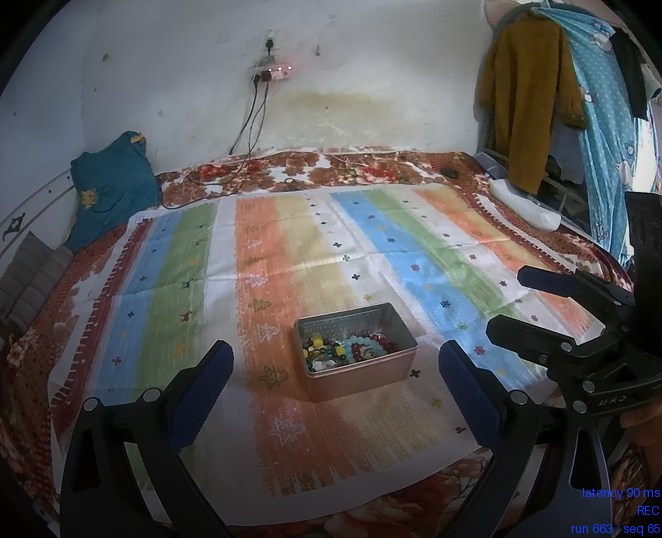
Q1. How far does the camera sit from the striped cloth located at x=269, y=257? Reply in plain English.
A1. Roughly 541 millimeters.

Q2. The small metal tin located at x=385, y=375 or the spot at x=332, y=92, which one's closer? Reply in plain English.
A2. the small metal tin located at x=385, y=375

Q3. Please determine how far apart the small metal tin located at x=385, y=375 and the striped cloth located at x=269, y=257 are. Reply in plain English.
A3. Approximately 356 millimeters.

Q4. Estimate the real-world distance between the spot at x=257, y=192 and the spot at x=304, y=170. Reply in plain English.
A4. Best guess: 234 millimeters.

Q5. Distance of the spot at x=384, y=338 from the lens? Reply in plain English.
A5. Its depth is about 380 millimeters.

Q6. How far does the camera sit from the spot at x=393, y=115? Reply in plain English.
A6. About 1044 millimeters from the camera.

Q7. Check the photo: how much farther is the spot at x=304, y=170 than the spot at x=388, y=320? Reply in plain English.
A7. by 597 millimeters

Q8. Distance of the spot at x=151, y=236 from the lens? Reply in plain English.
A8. Depth: 588 millimeters.

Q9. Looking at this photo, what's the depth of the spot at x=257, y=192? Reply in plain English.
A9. I'd estimate 839 millimeters.

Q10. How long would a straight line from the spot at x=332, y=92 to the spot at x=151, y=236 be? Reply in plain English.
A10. Approximately 926 millimeters.

